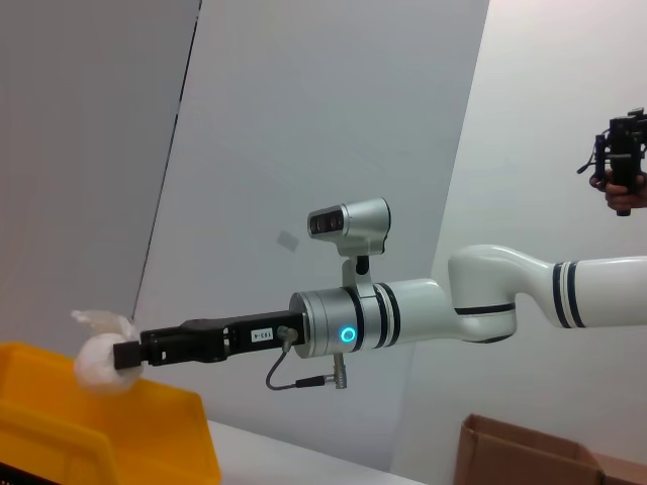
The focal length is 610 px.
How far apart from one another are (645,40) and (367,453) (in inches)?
102.01

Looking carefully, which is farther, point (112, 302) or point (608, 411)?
point (608, 411)

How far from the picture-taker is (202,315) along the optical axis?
0.899 metres

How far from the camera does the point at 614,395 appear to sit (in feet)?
9.772

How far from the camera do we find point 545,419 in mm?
2998

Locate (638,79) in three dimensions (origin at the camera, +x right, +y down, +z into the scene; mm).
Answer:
(1400, -725, 2708)

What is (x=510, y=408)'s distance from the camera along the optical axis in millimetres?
3007

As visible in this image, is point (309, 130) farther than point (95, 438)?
Yes

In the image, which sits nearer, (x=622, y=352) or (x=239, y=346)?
(x=239, y=346)

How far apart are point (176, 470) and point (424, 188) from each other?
1.702 feet

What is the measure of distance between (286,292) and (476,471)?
2.157 m

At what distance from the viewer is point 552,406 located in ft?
9.844

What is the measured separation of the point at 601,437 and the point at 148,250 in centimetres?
276.8

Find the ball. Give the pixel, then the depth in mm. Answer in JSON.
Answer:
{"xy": [98, 363], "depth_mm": 490}

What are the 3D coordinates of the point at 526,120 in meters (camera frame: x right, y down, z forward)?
(0.927, -0.554, 2.749)

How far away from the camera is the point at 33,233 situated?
0.647 metres

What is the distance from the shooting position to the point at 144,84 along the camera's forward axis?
802mm

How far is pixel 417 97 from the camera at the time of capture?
0.872 m

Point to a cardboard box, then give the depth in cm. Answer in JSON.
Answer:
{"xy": [535, 455], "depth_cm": 275.2}
